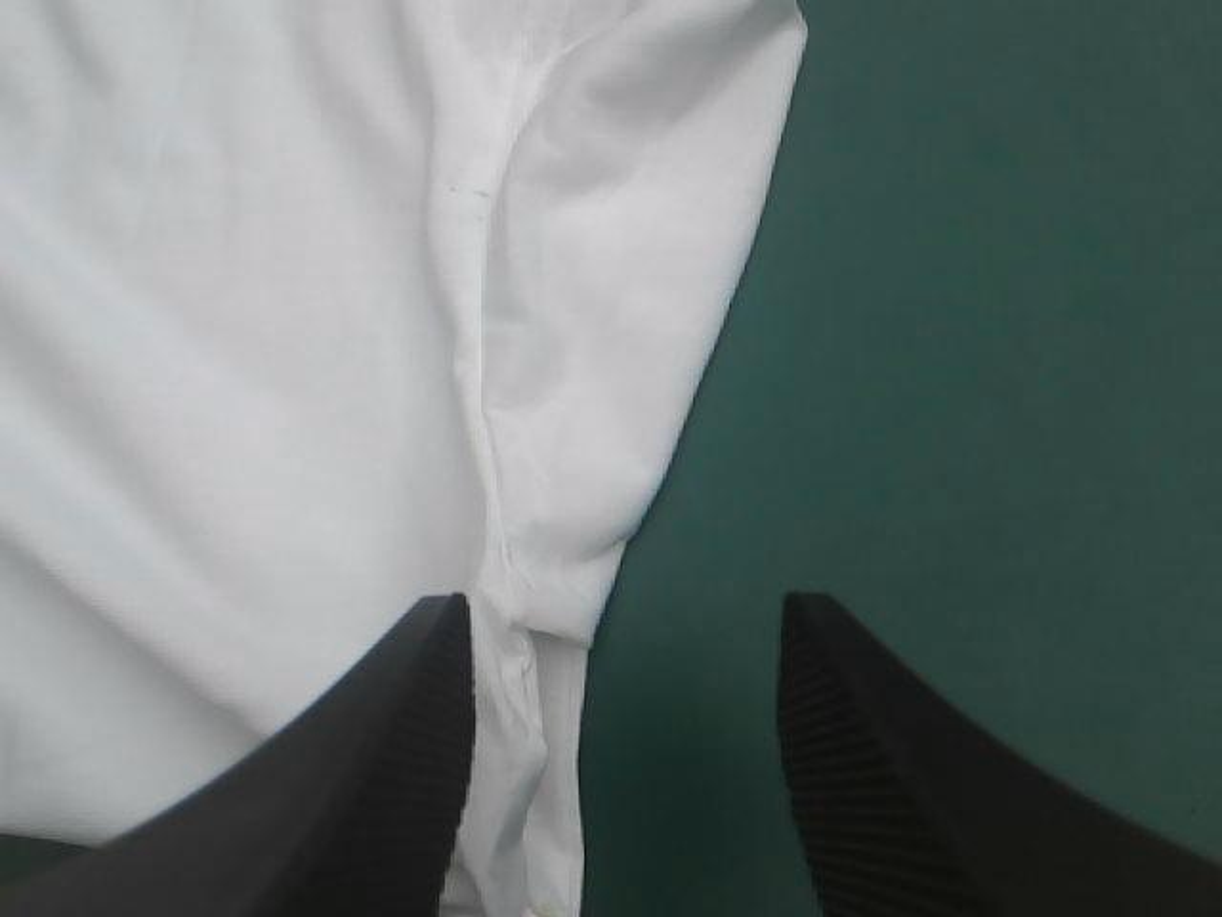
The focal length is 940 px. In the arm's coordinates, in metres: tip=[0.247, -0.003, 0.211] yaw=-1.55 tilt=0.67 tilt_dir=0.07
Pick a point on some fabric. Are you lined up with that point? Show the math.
Fabric: pixel (367, 276)
Spot straight below the gripper: (631, 687)
Gap right in the picture ~ -0.080 m
Gap up in the picture ~ 0.118 m
Picture right, in the arm's axes = (cos(yaw), sin(yaw)) = (cos(-1.55), sin(-1.55)) = (0.021, -1.000)
Picture up, in the arm's axes = (-sin(yaw), cos(yaw)) = (1.000, 0.021)
Move = gap right * picture right + gap up * picture up = -0.080 * (0.021, -1.000) + 0.118 * (1.000, 0.021) = (0.116, 0.082) m
Target = tip + move = (0.247, -0.003) + (0.116, 0.082) = (0.363, 0.079) m
Distance to move = sqrt(0.116**2 + 0.082**2) = 0.142 m
Lined up (within 0.02 m)? 0.142 >= 0.02, so no
